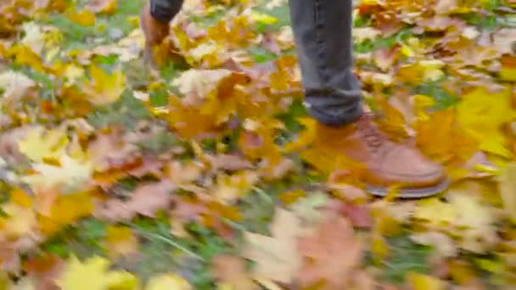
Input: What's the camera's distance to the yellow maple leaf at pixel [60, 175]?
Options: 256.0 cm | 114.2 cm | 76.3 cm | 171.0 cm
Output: 171.0 cm
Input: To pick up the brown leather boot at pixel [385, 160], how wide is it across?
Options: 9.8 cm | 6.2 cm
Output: 9.8 cm
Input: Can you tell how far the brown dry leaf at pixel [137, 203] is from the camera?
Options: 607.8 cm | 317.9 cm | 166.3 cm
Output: 166.3 cm
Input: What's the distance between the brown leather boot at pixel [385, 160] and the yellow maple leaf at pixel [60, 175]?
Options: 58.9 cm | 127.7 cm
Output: 58.9 cm
